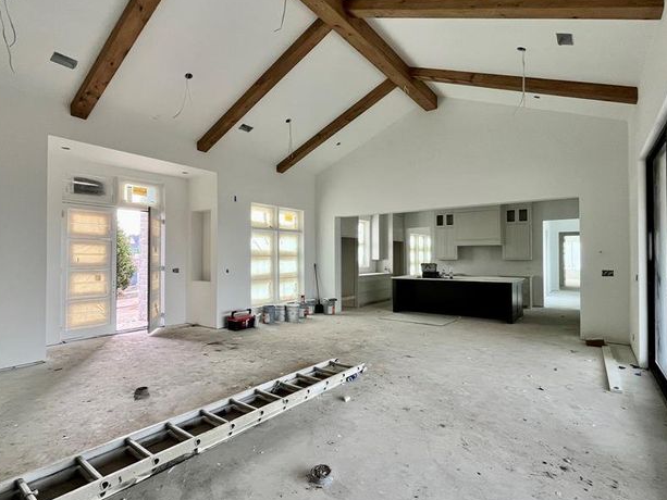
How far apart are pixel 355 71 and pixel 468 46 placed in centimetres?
197

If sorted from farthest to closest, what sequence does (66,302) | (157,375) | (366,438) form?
1. (66,302)
2. (157,375)
3. (366,438)

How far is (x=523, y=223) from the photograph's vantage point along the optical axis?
9572 millimetres

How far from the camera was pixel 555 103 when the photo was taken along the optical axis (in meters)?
5.61

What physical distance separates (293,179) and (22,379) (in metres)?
6.02

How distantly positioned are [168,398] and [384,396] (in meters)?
2.08

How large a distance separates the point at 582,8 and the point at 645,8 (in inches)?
17.7

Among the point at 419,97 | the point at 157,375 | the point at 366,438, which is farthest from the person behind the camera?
the point at 419,97

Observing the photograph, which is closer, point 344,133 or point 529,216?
point 344,133

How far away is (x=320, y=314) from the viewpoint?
337 inches

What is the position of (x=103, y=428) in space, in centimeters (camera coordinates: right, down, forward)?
(-182, 142, 286)

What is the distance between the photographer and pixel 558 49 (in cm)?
420

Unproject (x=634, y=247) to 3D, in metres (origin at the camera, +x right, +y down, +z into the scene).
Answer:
(3.70, -0.03, 4.48)

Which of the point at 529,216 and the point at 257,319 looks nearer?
the point at 257,319

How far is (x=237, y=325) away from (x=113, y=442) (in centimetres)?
442

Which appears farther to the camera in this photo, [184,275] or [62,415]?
[184,275]

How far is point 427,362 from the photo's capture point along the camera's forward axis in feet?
15.0

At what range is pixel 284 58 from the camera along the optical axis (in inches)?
208

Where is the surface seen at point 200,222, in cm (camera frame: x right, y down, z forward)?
(-274, -57, 746)

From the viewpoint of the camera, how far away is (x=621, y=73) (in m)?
4.21

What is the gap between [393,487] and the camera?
211cm

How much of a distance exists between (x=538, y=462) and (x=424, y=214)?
31.0 ft

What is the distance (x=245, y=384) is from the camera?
150 inches
